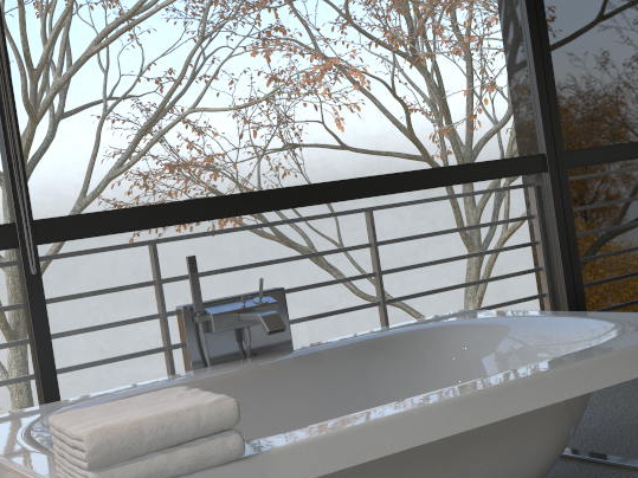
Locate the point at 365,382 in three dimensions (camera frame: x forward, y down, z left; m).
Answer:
(3.60, 0.49, -0.16)

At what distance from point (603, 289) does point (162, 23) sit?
2833mm

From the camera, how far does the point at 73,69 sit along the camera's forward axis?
16.5 m

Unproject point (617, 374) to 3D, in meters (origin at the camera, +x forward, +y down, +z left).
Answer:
(2.68, 0.35, -0.77)

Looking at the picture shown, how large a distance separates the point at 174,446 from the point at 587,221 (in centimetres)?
342

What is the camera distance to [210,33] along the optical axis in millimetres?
17257

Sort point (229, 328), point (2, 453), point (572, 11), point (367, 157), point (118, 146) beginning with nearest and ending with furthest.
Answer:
point (2, 453)
point (229, 328)
point (572, 11)
point (118, 146)
point (367, 157)

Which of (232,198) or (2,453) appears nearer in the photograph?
(2,453)

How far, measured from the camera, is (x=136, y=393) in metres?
3.26

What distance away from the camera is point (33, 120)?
16.2m

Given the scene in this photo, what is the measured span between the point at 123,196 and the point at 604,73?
2528 millimetres

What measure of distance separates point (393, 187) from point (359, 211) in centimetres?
322

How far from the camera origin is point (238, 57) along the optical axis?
6087 mm

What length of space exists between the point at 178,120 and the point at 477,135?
33.2 feet

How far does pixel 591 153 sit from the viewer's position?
4.96 metres

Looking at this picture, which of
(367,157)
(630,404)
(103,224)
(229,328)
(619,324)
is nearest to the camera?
(619,324)

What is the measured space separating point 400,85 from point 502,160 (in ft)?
5.67

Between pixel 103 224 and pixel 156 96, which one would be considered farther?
pixel 156 96

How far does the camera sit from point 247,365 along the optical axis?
3472 millimetres

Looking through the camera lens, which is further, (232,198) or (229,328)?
(232,198)

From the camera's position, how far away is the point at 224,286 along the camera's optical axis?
5679 millimetres

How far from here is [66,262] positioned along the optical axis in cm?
536

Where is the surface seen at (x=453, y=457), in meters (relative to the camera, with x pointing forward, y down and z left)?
(2.71, 0.56, -0.35)
